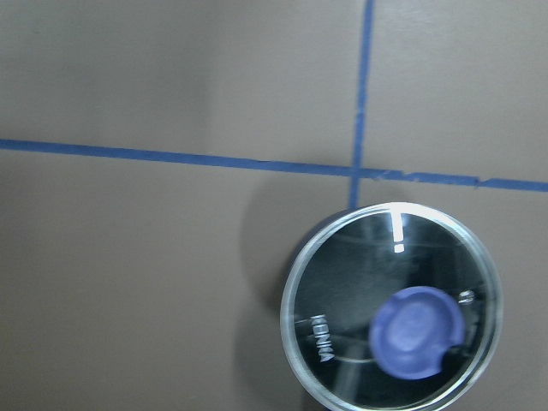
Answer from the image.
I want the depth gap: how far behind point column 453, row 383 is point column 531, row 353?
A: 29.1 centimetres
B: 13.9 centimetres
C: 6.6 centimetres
C
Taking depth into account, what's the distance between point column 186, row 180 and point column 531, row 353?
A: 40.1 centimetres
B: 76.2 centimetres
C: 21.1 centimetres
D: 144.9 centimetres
A
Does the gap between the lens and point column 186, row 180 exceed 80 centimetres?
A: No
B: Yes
A
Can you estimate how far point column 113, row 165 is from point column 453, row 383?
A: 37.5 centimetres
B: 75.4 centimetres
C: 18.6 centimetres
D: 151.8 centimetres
A
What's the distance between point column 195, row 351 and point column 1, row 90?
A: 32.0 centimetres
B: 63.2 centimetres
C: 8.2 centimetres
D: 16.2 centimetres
A
